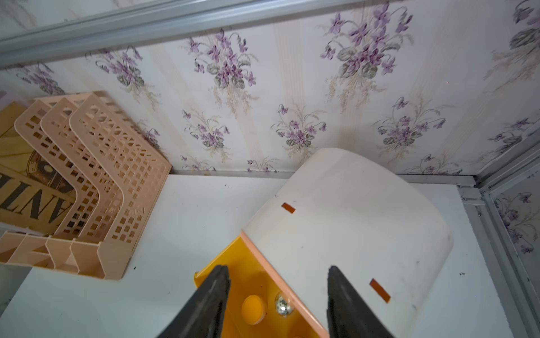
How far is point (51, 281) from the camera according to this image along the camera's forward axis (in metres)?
0.502

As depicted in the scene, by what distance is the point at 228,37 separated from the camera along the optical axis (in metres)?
0.301

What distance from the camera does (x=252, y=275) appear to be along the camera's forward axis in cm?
32.8

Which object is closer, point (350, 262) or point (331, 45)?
point (350, 262)

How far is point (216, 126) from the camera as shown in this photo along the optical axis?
1.513 feet

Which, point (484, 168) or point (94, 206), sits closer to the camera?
point (484, 168)

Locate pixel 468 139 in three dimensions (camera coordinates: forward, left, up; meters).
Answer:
(0.381, -0.397, 0.054)

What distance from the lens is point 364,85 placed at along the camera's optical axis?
0.327 m

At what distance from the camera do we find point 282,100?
0.377 meters

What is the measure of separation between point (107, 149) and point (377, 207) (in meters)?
0.551

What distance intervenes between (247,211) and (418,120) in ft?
1.376

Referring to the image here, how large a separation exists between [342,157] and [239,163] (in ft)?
1.202

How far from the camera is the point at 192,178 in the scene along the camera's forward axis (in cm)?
59.1

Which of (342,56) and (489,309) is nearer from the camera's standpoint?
(342,56)

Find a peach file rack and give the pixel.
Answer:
[102,175]

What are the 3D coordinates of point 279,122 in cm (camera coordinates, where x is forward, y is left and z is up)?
(42.2, -1.8, 9.4)

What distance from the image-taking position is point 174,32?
0.830 ft

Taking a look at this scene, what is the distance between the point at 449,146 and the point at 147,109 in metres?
0.685
